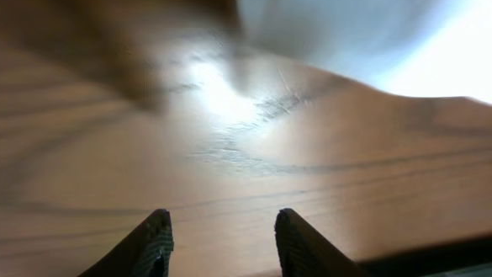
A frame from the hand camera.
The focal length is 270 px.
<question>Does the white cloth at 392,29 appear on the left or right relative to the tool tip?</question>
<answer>right</answer>
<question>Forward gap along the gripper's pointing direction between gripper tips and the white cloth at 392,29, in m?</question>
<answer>0.037 m</answer>
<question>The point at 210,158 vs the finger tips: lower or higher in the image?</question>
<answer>higher</answer>
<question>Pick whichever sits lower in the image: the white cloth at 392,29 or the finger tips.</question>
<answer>the finger tips</answer>
